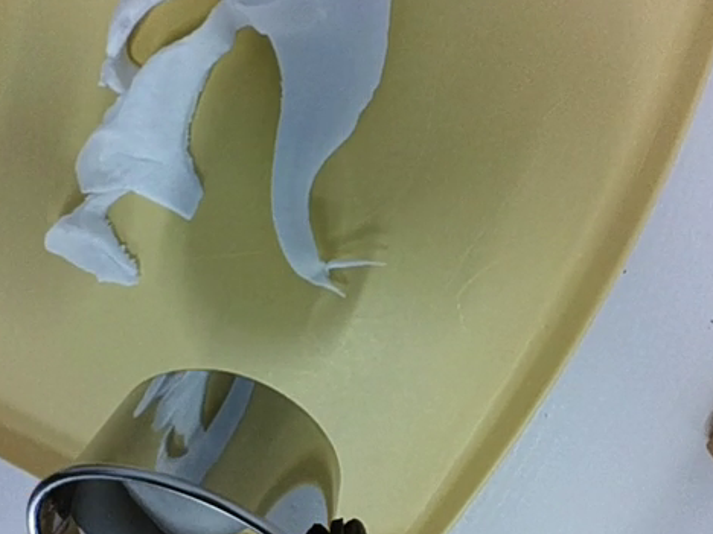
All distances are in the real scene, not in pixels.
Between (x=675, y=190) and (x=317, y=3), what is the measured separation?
12.4cm

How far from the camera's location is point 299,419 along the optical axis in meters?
0.10

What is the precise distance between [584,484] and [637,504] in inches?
1.37

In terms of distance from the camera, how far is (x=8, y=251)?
0.519 ft

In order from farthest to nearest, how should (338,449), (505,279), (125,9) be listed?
(338,449)
(505,279)
(125,9)

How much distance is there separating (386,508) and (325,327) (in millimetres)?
82

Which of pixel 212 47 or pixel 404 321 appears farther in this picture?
pixel 404 321

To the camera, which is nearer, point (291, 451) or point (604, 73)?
point (291, 451)

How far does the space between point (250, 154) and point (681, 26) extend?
0.460ft

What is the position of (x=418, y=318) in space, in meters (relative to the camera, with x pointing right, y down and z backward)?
(0.019, 0.016, -0.163)

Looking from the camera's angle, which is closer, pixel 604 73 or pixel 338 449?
pixel 604 73

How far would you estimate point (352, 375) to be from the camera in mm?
170

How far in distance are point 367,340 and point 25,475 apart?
0.17 metres

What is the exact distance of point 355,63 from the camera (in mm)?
135

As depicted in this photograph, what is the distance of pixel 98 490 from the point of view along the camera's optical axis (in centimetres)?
10.0

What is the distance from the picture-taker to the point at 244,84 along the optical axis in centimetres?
14.2

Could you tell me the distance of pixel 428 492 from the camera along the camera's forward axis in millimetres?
186

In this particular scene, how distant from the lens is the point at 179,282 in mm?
161

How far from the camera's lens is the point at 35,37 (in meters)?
0.14

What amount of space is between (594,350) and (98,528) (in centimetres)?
15.9

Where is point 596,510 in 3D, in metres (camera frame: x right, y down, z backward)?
(0.104, 0.103, -0.192)

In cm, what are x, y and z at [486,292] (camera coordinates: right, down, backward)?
(4.1, 0.8, -16.0)

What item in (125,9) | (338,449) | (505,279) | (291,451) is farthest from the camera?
(338,449)
